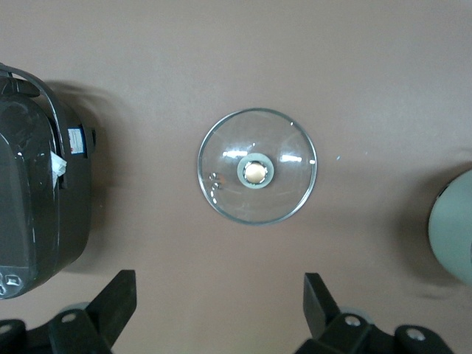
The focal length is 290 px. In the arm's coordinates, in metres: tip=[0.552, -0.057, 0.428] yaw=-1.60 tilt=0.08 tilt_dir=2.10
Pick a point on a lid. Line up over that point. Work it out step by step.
Lid: at (257, 166)
Spot straight below the gripper: (247, 183)
Error right in the picture ≈ 0.021 m
Error up in the picture ≈ 0.040 m
Picture right, in the arm's axes = (cos(yaw), sin(yaw)) = (cos(-1.60), sin(-1.60)) = (-0.029, -1.000)
Picture up, in the arm's axes = (-sin(yaw), cos(yaw)) = (1.000, -0.029)
Move = error right × picture right + error up × picture up = 0.021 × (-0.029, -1.000) + 0.040 × (1.000, -0.029) = (0.039, -0.022) m
Goal = tip + move = (0.552, -0.057) + (0.039, -0.022) = (0.591, -0.079) m
Distance to move = √(0.039² + (-0.022)²) = 0.045 m
Lined up already (within 0.02 m)? 0.045 ≥ 0.02, so no
